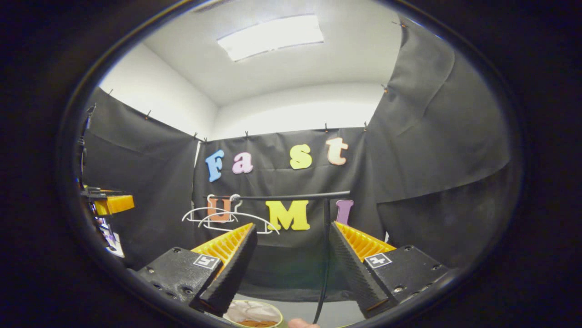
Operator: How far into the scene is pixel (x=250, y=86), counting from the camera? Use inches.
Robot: approximately 87.5 in
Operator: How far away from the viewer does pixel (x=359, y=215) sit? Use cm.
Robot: approximately 101.6 cm
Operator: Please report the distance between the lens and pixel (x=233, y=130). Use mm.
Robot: approximately 2130 mm
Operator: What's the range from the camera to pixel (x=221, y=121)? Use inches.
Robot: approximately 90.0 in
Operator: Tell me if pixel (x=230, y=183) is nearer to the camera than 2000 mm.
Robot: yes
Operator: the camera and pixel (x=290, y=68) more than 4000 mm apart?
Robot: no
